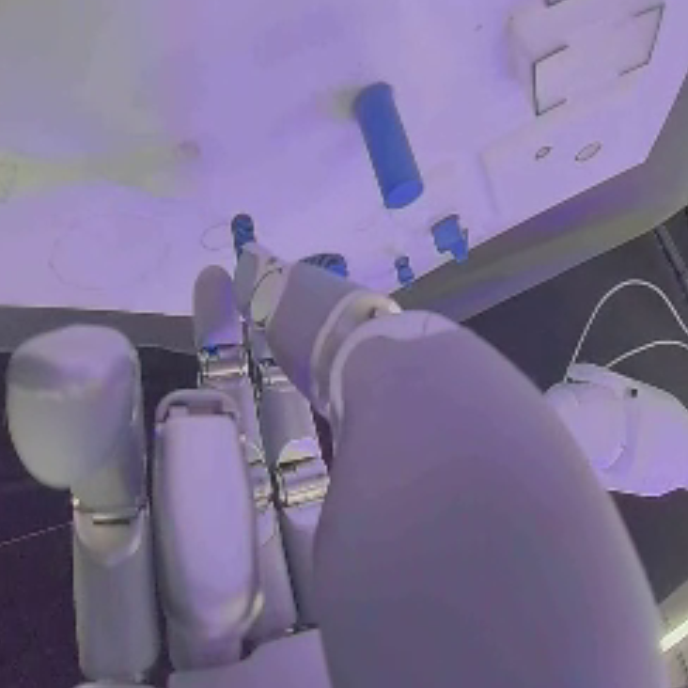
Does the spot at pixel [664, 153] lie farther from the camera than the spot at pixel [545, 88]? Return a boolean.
True
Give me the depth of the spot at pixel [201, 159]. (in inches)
Around 6.3 inches
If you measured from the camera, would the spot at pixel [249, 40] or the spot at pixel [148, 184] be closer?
The spot at pixel [249, 40]
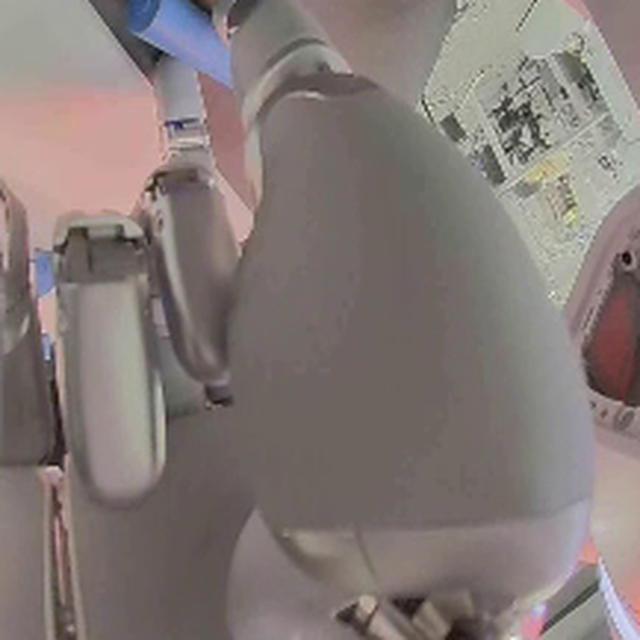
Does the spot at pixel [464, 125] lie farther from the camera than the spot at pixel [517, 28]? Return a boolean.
True
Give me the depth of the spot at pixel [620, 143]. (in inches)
Around 85.3 inches
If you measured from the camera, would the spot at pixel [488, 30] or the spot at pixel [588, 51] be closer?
The spot at pixel [588, 51]
